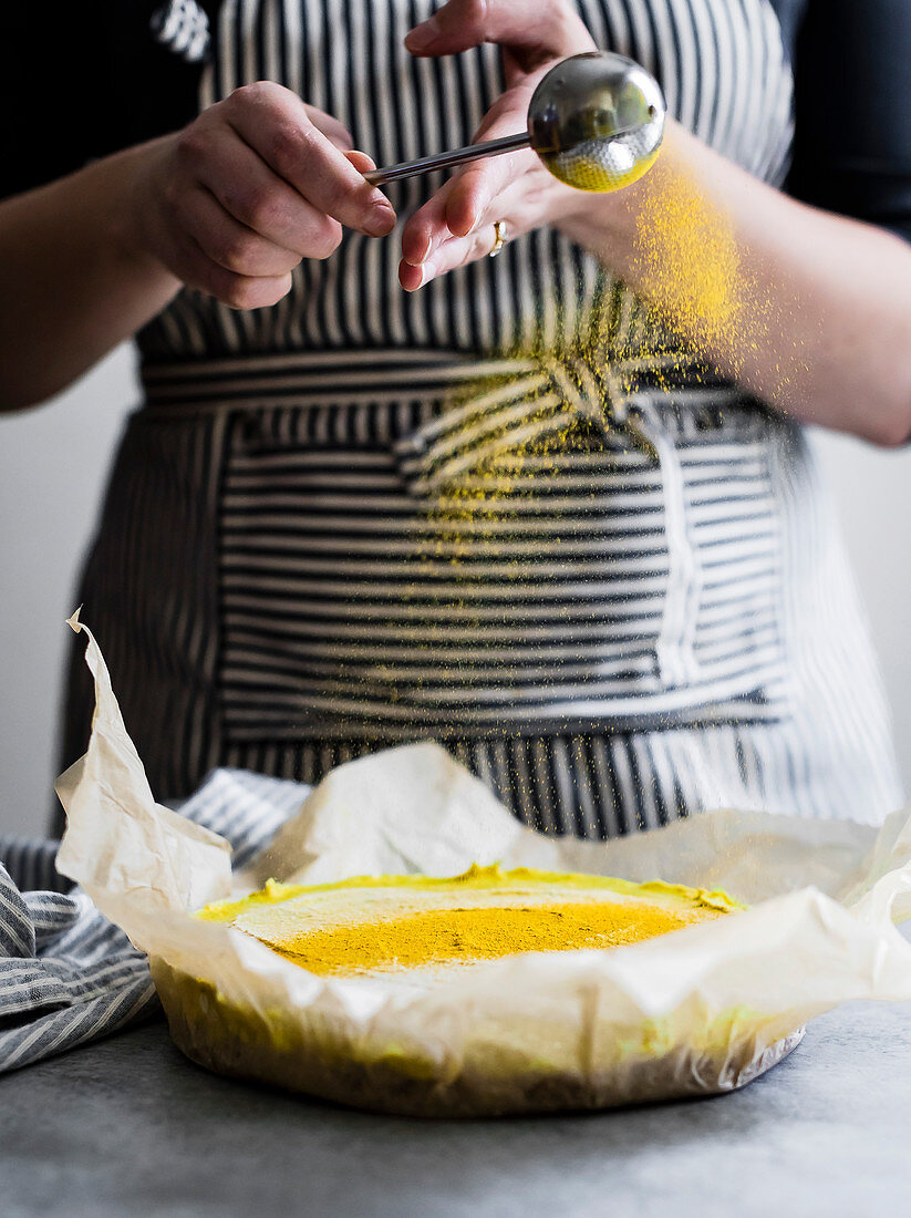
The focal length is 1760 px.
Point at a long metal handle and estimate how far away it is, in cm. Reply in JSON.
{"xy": [447, 158], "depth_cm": 65.2}
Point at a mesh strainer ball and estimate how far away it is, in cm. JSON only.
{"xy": [597, 121], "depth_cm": 66.3}
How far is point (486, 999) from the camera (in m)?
0.612
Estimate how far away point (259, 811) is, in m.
0.938
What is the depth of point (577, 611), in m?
0.957
